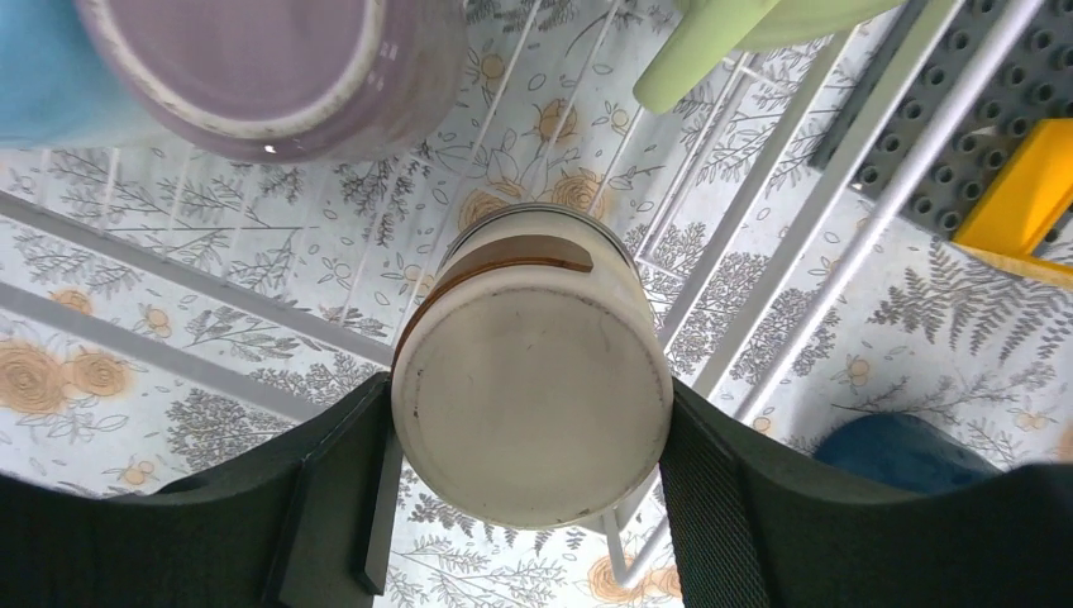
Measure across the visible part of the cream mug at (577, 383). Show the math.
True size ≈ 6.1 cm
Edges: (409, 320), (671, 418)
Size in the image = √((671 − 409)² + (418 − 320)²) = 280 px
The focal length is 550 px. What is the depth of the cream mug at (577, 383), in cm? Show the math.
Depth = focal length × true size ÷ size in the image = 550 × 6.1 ÷ 280 = 12.0 cm
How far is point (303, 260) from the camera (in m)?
0.280
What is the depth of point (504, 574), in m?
0.345
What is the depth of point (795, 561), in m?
0.064
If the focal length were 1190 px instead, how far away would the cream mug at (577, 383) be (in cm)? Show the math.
Depth = focal length × true size ÷ size in the image = 1190 × 6.1 ÷ 280 = 25.9 cm
